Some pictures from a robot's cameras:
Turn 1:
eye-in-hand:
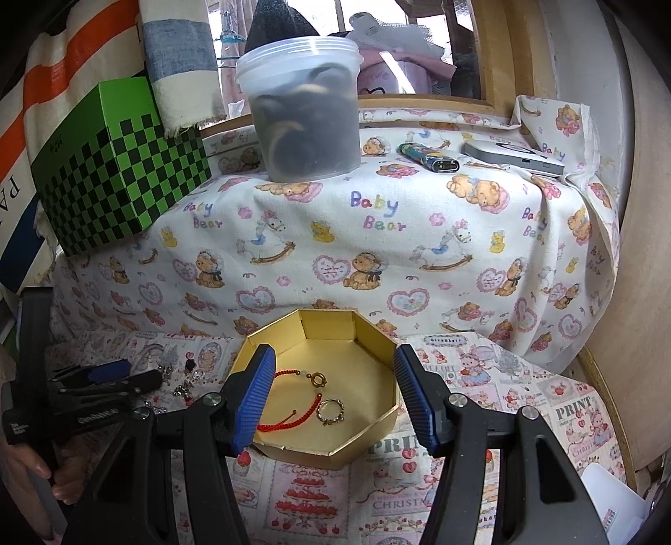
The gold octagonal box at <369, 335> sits 20.3 cm from the camera.
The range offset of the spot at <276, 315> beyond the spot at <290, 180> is 5.5 cm.
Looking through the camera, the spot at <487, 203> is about 14.8 cm away.
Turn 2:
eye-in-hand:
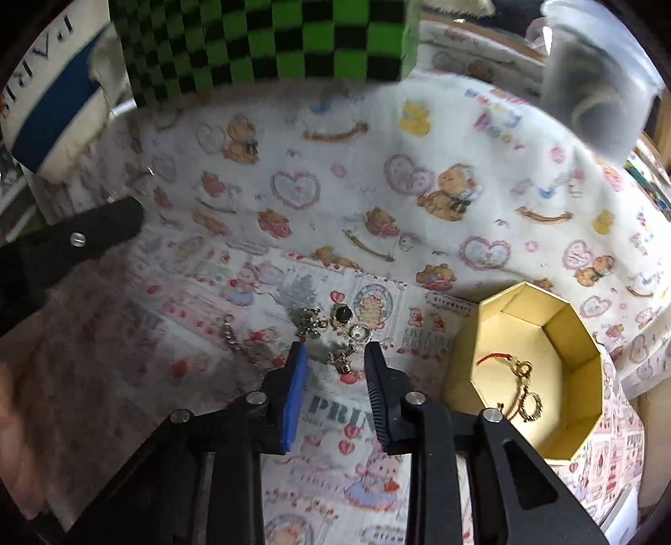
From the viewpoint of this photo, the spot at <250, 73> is 8.5 cm away.
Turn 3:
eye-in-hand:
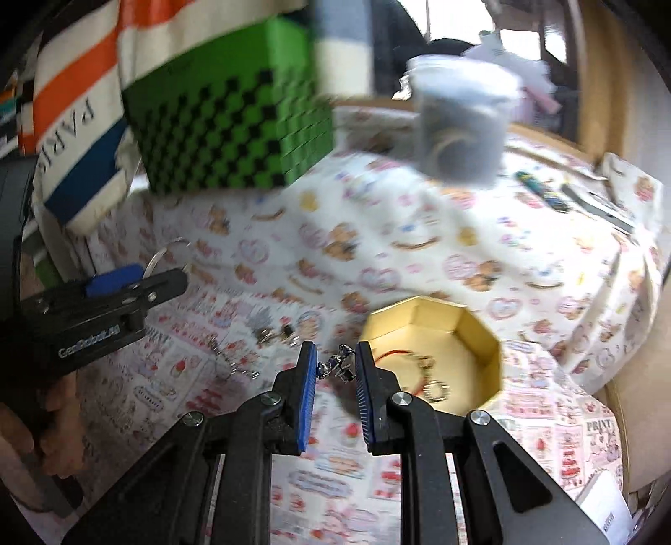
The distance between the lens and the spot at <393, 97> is 25.9 cm.
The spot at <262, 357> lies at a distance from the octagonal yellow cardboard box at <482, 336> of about 20.5 cm.
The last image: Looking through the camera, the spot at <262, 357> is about 23.1 cm away.
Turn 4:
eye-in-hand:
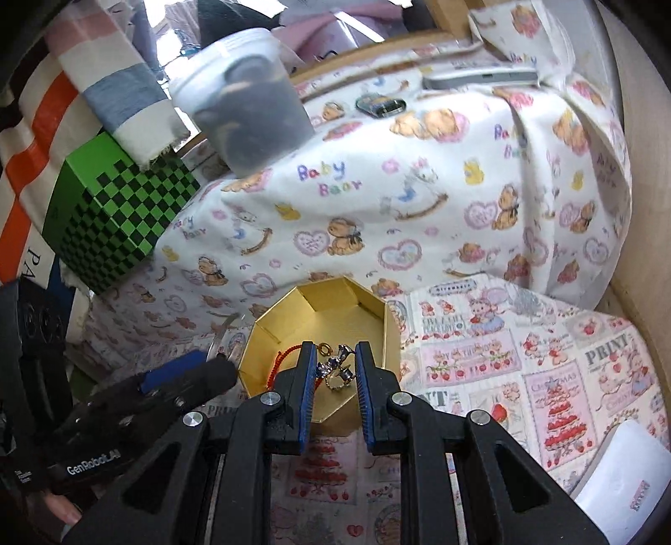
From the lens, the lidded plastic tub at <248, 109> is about 14.0 cm away.
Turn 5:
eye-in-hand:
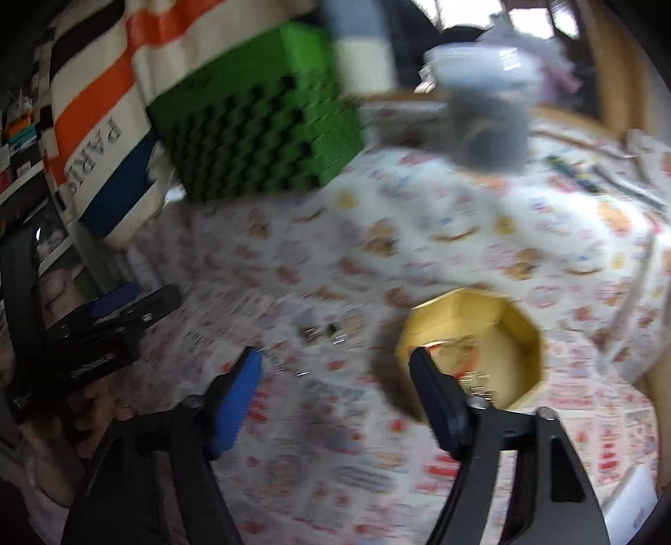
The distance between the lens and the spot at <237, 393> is 8.3 cm.
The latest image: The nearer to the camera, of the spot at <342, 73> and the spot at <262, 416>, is the spot at <342, 73>.
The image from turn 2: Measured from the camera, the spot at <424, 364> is 15.3 cm away.
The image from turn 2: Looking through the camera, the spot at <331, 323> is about 17.3 cm away.
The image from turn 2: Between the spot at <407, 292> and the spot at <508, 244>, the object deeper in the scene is the spot at <407, 292>.
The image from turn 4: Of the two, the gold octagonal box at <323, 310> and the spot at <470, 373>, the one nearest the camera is the spot at <470, 373>.
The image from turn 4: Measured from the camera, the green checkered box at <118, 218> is 16.2 cm away.
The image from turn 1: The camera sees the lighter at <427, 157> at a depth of 16.8 cm.
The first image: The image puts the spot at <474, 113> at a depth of 21.5 cm.
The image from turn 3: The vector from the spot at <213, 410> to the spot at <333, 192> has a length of 21.0 cm.
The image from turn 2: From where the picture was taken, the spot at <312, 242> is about 19.6 cm away.
